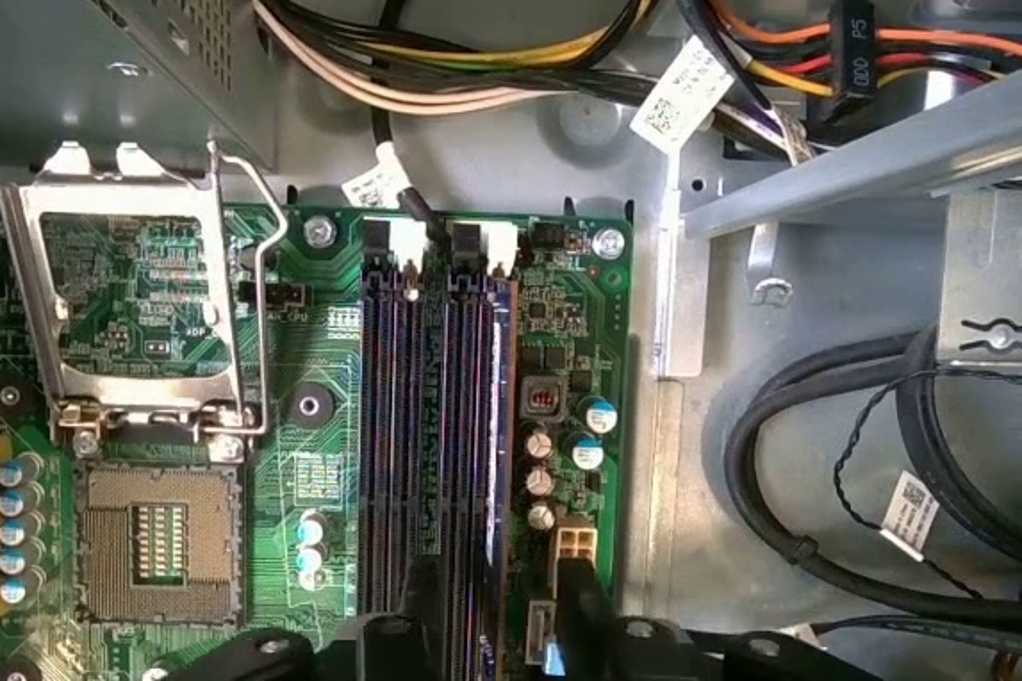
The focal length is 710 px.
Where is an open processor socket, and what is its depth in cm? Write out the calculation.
Location: (166, 533)
Opposite edges: (80, 542), (240, 545)
Size in the image = sqrt((240 - 80)^2 + (545 - 542)^2) = 160 px
Physical size ≈ 4.1 cm
Distance from the camera = focal length * physical size / size in the image = 710 * 4.1 / 160 = 18.2 cm
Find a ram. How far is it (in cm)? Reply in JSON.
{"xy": [496, 418], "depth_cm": 17.3}
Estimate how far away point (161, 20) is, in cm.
10.4
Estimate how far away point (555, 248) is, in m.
0.174
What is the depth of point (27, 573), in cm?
17.7
